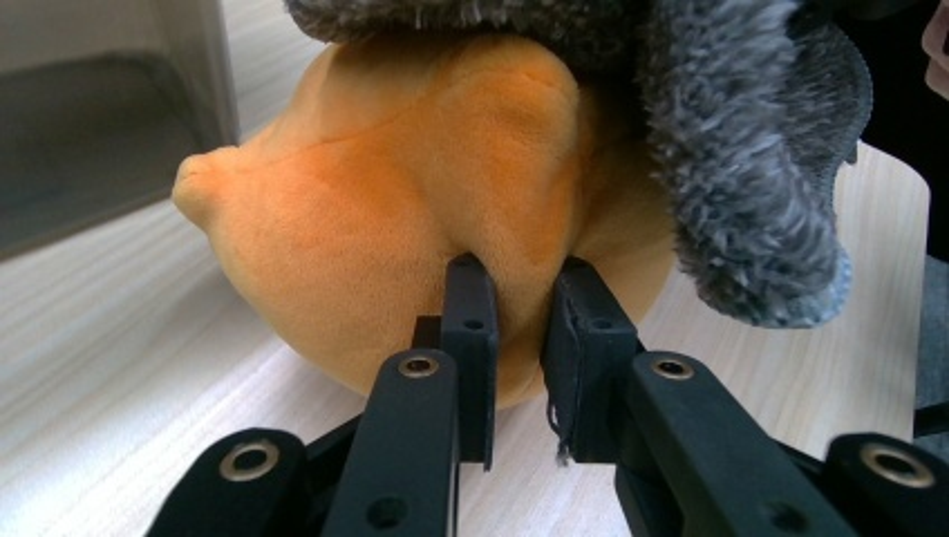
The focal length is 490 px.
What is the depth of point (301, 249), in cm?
11.2
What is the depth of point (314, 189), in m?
0.111
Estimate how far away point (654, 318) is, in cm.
22.1
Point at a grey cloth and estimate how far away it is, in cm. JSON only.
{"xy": [748, 81], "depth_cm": 8.7}
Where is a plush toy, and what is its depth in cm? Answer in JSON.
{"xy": [489, 119], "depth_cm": 9.7}
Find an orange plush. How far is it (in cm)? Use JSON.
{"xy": [444, 151], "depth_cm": 11.0}
